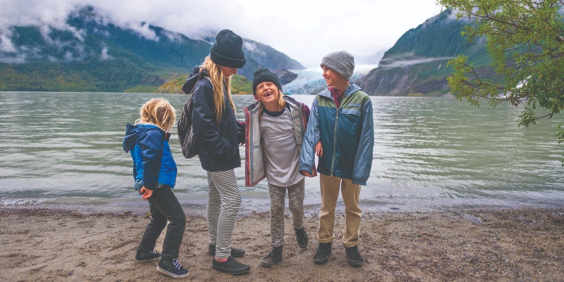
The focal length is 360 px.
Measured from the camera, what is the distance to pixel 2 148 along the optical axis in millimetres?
15516

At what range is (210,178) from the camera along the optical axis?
170 inches

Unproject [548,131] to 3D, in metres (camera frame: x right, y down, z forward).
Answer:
(16.27, -0.60, 21.77)

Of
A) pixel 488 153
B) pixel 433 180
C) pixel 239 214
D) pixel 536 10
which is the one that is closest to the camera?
pixel 536 10

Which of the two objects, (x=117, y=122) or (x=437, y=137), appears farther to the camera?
(x=117, y=122)

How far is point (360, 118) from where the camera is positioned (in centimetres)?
424

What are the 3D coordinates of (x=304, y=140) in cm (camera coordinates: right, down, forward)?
(27, 0, 429)

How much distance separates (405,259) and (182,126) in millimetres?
3216

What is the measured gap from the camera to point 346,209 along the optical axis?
14.6ft

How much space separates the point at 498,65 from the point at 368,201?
3749 millimetres

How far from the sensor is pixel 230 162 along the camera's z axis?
13.3 ft

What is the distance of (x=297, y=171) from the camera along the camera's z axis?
4.41m

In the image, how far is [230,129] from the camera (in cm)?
410

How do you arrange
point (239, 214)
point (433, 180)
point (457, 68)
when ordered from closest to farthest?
point (457, 68) → point (239, 214) → point (433, 180)

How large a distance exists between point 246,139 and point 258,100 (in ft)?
1.69

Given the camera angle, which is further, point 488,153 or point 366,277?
point 488,153

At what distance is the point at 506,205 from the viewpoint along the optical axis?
24.9 ft

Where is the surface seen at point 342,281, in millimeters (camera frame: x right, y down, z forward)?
(677, 1580, 4020)

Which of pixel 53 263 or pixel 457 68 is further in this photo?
pixel 457 68

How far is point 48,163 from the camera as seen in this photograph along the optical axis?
1224 centimetres

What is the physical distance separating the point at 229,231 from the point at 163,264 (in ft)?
2.82

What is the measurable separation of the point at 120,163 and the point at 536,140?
756 inches

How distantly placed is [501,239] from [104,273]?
17.4 feet
